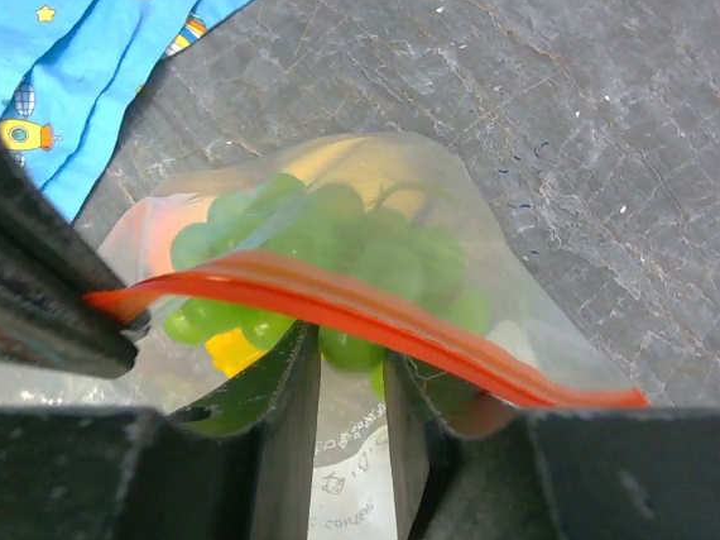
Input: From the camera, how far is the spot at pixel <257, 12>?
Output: 0.353 m.
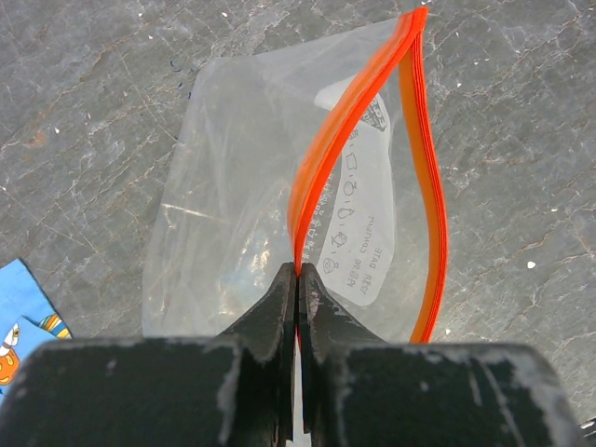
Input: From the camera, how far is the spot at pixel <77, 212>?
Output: 0.332 m.
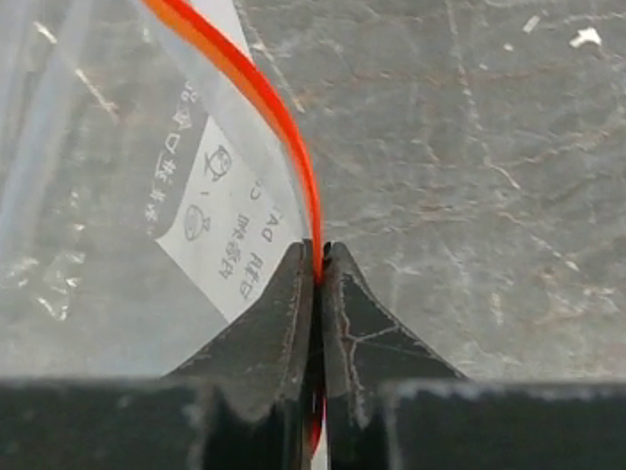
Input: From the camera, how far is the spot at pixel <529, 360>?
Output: 0.275 m.
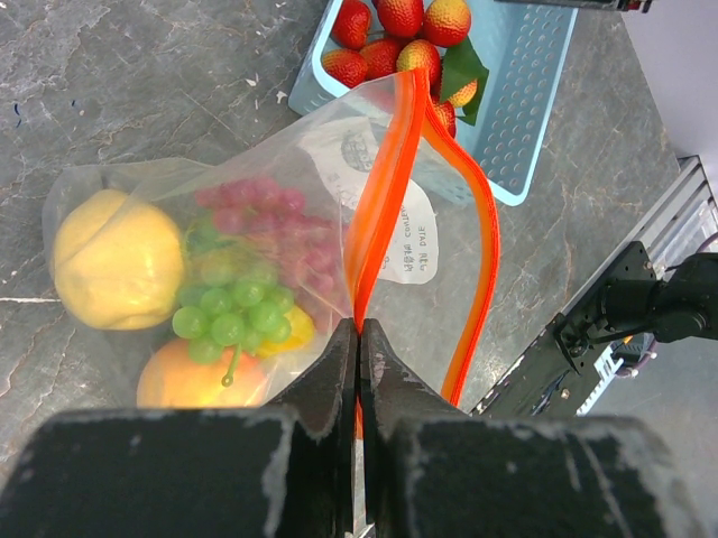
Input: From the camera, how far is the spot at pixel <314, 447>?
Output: 0.042 m.
